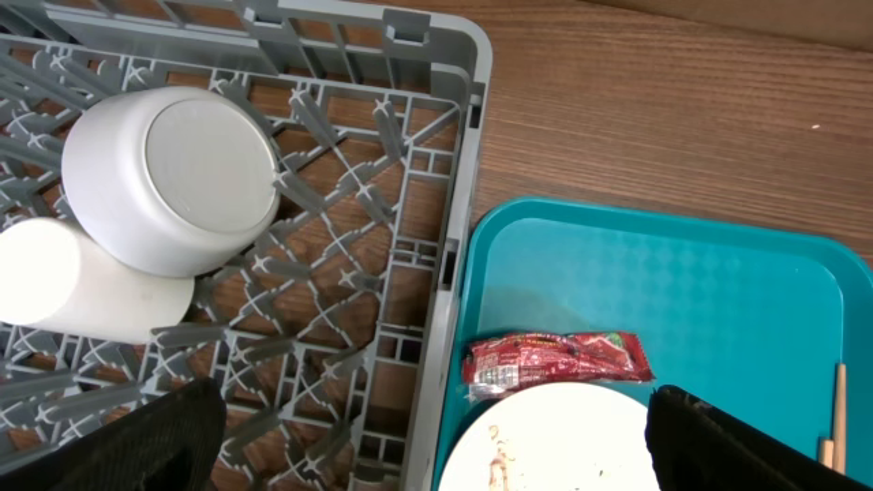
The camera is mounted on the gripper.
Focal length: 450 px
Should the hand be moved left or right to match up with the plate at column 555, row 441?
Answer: right
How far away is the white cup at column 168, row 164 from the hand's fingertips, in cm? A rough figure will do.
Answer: approx. 22 cm
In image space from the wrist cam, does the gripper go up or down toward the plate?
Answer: down
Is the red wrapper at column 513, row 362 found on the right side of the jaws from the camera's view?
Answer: yes
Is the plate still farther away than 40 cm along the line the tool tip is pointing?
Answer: no
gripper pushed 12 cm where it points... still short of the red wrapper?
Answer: yes
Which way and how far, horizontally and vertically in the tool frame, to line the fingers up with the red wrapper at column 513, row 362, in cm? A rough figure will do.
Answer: 5 cm to the right and 14 cm down
